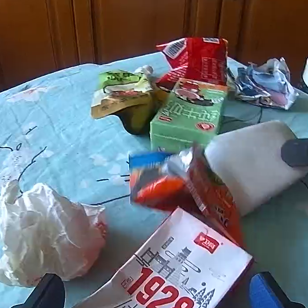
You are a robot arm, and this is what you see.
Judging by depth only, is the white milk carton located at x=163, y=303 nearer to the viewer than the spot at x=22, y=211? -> yes
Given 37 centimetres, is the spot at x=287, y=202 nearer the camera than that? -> yes
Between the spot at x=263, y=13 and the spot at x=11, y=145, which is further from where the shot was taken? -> the spot at x=263, y=13
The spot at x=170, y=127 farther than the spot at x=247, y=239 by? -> 5.0 centimetres
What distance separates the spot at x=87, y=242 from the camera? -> 13.4 centimetres
